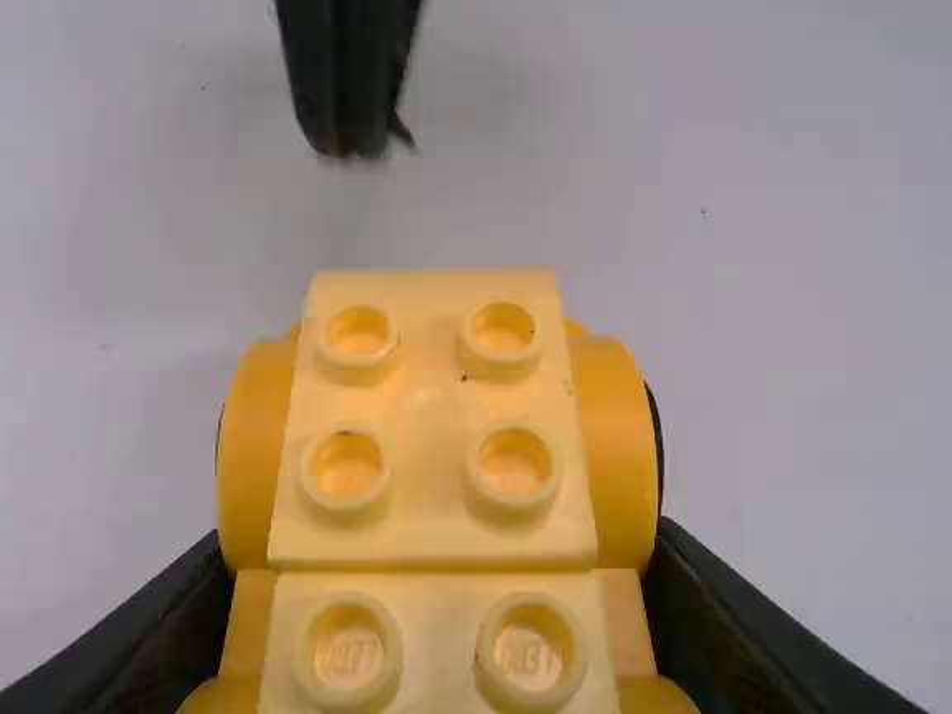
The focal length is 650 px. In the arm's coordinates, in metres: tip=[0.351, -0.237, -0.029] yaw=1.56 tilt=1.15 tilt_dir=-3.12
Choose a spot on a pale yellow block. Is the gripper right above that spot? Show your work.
Pale yellow block: pixel (410, 382)
Where the gripper would land: (440, 557)
Offset right in the picture ≈ -0.001 m
Offset up in the picture ≈ 0.010 m
Picture right, in the arm's axes = (cos(yaw), sin(yaw)) = (cos(1.56), sin(1.56)) = (0.011, 1.000)
Picture up, in the arm's axes = (-sin(yaw), cos(yaw)) = (-1.000, 0.011)
Move = offset right * picture right + offset up * picture up = -0.001 * (0.011, 1.000) + 0.010 * (-1.000, 0.011) = (-0.010, -0.001) m
Goal = tip + move = (0.351, -0.237) + (-0.010, -0.001) = (0.341, -0.238) m
Length of the move = sqrt((-0.010)^2 + (-0.001)^2) = 0.010 m
Lined up (within 0.02 m)? 0.010 < 0.02, so yes
